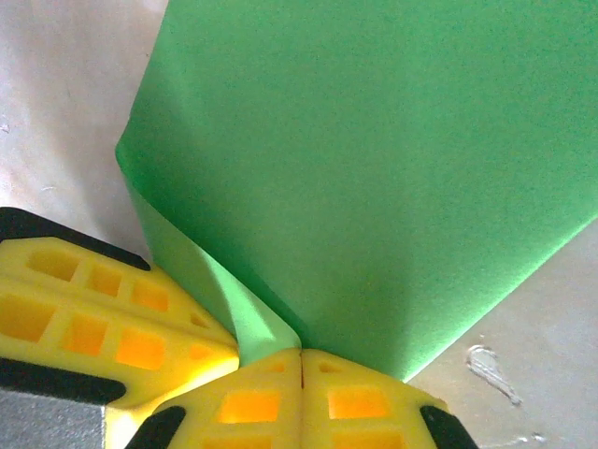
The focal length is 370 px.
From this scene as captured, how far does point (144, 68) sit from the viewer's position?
0.098 meters

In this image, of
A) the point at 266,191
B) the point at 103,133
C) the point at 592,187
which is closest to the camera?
the point at 592,187

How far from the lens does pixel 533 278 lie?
0.063m

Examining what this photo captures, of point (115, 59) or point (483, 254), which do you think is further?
point (115, 59)

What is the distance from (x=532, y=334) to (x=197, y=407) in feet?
0.199

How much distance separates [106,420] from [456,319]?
68 mm

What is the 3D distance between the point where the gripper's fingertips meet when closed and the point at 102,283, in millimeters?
56

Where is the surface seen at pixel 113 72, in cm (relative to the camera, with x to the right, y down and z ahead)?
(-5.3, -4.5, 10.4)

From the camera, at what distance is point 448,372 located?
0.246ft

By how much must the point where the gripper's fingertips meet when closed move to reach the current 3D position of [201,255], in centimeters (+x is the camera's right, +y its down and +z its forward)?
(-2.8, -2.8, 0.8)

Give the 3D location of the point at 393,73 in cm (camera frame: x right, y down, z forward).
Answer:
(1.7, -2.8, 6.7)

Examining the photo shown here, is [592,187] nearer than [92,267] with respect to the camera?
Yes

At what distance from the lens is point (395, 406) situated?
0.208 feet

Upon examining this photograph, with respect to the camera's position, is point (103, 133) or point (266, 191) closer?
point (266, 191)

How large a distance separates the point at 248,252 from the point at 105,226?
0.199 ft

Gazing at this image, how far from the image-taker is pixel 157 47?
94mm

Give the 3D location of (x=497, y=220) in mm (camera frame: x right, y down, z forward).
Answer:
(35, -1, 64)

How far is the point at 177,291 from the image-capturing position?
105 mm

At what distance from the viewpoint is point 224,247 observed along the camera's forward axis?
0.321 feet

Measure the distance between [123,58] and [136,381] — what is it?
0.275ft

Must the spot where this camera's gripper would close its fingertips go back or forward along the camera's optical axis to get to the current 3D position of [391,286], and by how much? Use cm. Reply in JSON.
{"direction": "back", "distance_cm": 1.7}

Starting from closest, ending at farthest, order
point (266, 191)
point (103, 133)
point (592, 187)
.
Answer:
1. point (592, 187)
2. point (266, 191)
3. point (103, 133)

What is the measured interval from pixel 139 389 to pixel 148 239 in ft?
0.171

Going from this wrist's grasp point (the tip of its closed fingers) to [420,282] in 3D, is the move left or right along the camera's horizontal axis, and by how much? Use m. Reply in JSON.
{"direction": "right", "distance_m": 0.024}

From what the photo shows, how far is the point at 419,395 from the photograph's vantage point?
6.7 centimetres

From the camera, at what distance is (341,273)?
82 mm
